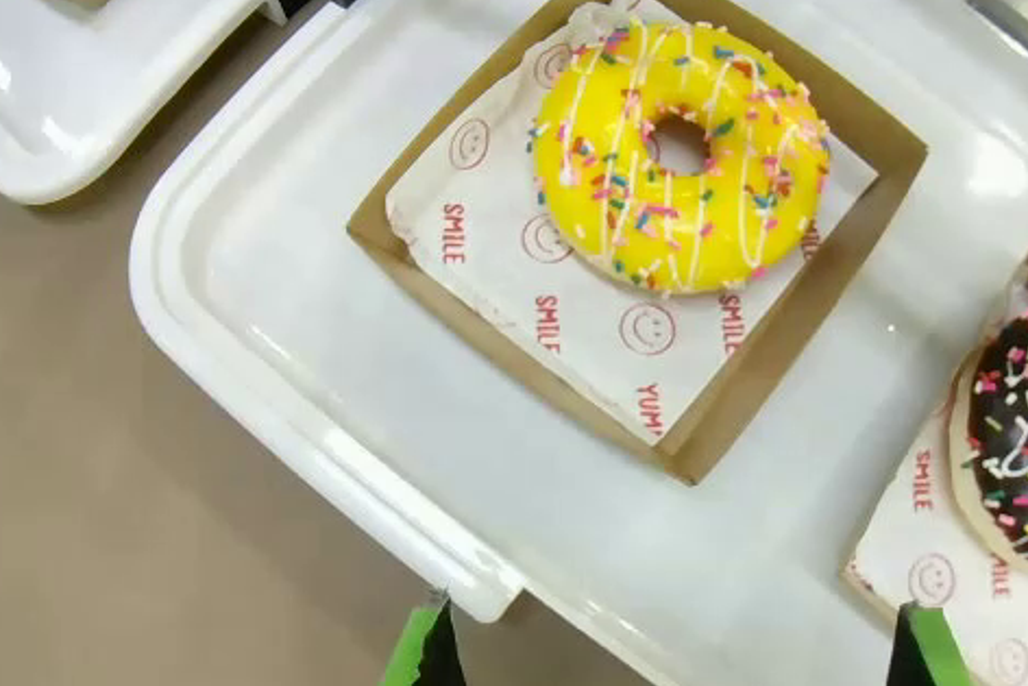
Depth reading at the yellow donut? Around 8.9 inches
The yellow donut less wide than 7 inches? Yes
